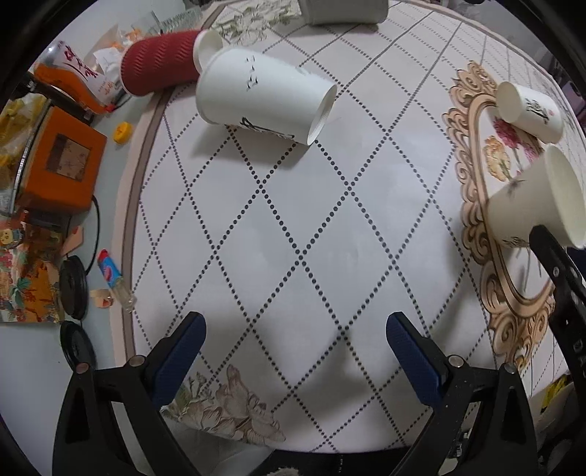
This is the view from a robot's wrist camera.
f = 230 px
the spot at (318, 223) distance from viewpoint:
0.163 m
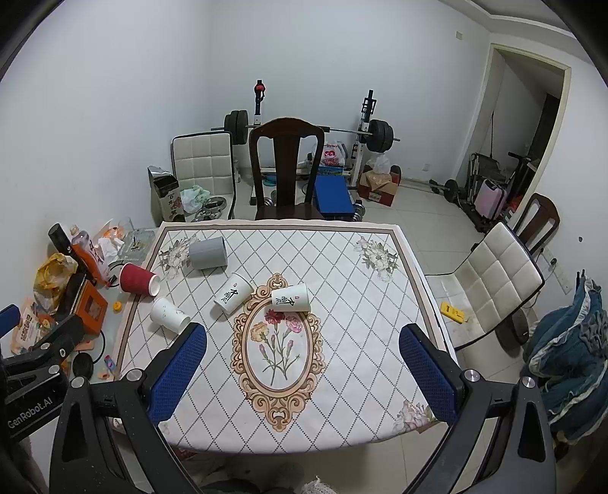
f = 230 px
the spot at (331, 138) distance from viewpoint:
2.211 m
